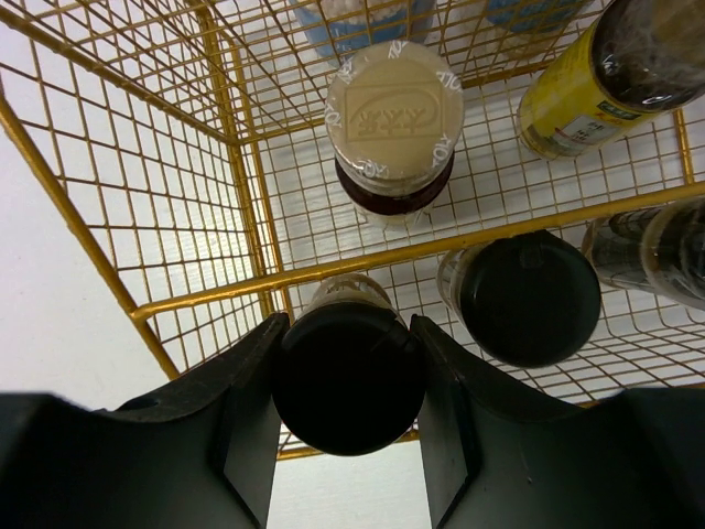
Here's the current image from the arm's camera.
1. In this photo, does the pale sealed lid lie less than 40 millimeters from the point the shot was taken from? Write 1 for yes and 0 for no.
0
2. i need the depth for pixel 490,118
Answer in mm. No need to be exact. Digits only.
255
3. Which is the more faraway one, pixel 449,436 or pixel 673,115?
pixel 673,115
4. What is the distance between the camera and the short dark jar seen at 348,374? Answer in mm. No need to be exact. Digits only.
109
